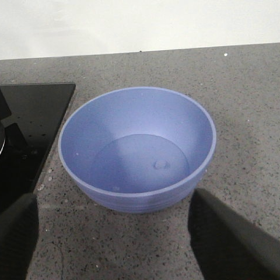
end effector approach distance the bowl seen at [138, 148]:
21.3 cm.
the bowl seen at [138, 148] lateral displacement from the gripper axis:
Right 2.9 cm.
